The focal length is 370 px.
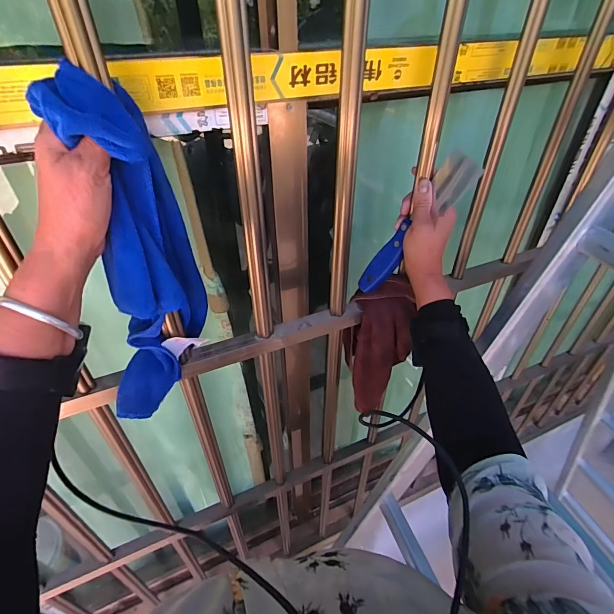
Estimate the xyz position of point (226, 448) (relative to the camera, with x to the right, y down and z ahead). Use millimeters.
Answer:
(-222, 392, 1014)

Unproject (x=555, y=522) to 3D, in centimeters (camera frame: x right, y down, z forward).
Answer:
(20.6, 17.9, 30.4)

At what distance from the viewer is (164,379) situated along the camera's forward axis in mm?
440

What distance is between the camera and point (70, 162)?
0.875 ft

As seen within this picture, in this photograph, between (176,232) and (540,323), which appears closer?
(176,232)

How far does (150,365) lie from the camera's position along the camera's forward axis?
1.447ft

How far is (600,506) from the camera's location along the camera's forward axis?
1.090 metres

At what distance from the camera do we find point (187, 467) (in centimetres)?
89.0

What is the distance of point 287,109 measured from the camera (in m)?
0.417

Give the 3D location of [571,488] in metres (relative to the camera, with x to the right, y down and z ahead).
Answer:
(0.866, 0.594, 1.198)

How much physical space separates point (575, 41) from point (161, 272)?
2.076 ft

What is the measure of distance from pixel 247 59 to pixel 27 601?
0.448 metres

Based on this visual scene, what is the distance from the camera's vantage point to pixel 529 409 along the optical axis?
1353mm

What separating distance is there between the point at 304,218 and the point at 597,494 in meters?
1.227

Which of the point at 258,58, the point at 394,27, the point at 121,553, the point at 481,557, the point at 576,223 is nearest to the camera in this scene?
the point at 481,557

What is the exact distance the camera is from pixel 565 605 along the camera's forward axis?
0.238 meters

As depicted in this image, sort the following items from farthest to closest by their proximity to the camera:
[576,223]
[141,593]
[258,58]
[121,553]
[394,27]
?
[141,593], [121,553], [394,27], [576,223], [258,58]

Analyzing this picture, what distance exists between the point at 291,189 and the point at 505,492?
0.403 meters

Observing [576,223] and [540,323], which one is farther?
[540,323]

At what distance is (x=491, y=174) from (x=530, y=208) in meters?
0.132

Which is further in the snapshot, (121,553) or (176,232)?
(121,553)

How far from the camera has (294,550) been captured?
1132mm

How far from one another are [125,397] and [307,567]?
0.270 meters
